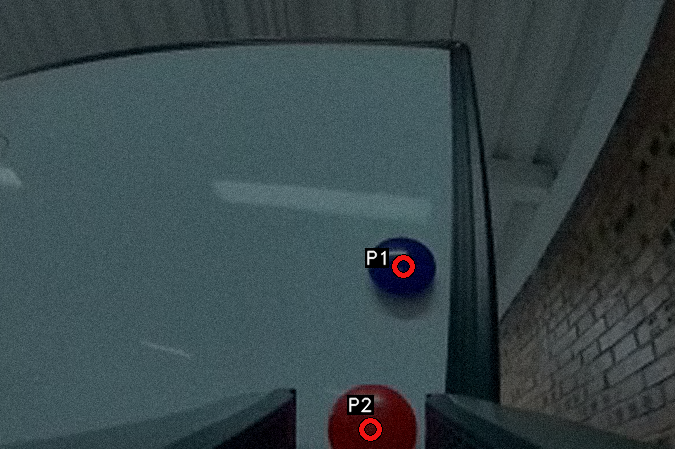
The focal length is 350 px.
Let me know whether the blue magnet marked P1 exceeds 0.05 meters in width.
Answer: no
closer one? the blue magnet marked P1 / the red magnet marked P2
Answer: red magnet
